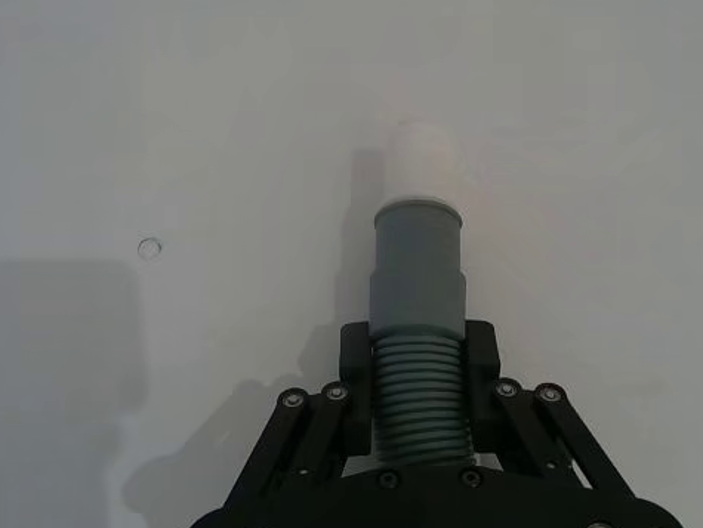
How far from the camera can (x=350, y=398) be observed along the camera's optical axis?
144 millimetres

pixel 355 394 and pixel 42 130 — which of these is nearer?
pixel 355 394

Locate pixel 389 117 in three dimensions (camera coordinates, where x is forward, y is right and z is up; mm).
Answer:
(192, 13, 48)

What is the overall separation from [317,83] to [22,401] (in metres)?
0.127

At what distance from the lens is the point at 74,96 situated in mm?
189

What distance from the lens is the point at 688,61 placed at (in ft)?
0.692

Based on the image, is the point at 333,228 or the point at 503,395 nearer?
the point at 503,395

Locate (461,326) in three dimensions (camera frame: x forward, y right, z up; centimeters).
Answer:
(15.3, 2.9, -1.7)

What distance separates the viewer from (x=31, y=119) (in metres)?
0.187

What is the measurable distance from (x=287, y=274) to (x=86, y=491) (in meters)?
0.077

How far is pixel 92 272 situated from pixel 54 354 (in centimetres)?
2.5

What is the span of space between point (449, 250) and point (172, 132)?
0.310 feet

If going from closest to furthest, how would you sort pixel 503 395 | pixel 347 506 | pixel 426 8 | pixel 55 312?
pixel 347 506
pixel 503 395
pixel 55 312
pixel 426 8

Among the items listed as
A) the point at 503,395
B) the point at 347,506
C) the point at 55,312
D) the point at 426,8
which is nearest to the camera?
the point at 347,506

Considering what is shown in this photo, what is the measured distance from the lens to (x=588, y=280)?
0.172 meters

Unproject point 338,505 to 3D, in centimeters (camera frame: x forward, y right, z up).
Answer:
(10.5, -0.2, -4.4)

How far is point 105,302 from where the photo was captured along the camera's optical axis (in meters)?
0.169

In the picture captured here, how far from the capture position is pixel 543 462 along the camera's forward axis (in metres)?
0.117

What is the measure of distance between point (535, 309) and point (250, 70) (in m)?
0.119

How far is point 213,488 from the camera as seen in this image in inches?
5.95

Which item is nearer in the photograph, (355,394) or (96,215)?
(355,394)

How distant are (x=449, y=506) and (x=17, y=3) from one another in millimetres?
208

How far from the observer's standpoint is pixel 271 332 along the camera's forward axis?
168mm
